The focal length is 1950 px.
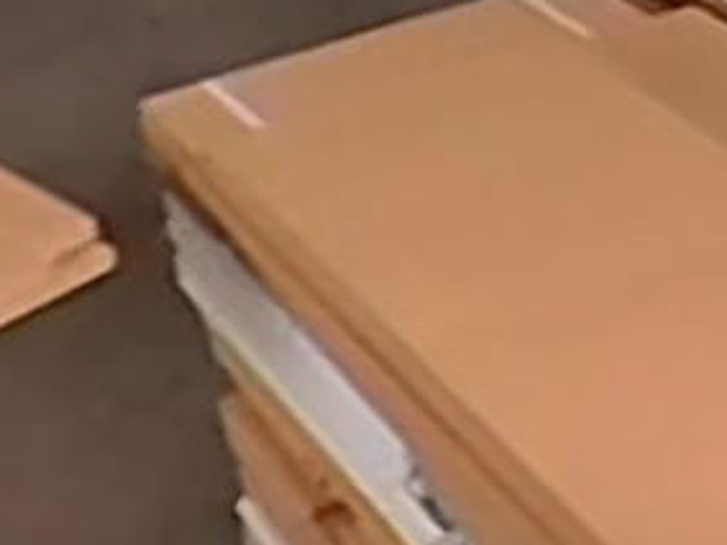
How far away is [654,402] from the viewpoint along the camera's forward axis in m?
1.28

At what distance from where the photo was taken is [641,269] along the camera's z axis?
1.41 metres

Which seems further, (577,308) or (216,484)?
(216,484)

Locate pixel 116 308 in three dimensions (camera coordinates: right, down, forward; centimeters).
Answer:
(-30.6, 4.5, 248.6)

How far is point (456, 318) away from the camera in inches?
52.77

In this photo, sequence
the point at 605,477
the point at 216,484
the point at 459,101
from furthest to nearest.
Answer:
the point at 216,484 → the point at 459,101 → the point at 605,477

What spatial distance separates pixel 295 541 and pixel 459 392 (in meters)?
0.66

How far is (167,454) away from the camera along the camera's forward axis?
2.38 metres

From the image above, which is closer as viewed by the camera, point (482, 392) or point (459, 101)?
point (482, 392)

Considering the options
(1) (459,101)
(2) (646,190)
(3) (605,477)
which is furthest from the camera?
(1) (459,101)

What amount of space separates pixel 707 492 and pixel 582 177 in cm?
35.3

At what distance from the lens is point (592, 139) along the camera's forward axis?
1584 millimetres

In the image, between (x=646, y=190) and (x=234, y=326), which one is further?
(x=234, y=326)

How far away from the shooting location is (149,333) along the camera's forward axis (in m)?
2.45

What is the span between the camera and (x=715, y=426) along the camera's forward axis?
1.27m

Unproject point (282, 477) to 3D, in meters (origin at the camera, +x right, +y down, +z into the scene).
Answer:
(-0.078, 0.200, 1.921)

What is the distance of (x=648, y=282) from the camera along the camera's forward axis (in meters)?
1.40

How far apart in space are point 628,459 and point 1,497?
1.31 meters

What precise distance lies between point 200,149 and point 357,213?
0.26 m

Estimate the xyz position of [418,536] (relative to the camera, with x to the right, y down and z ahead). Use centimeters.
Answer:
(4.3, 20.8, 153.7)

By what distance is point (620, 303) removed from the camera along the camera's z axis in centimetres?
136.5

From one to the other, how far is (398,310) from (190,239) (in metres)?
0.56

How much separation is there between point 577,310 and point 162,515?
1.11 metres
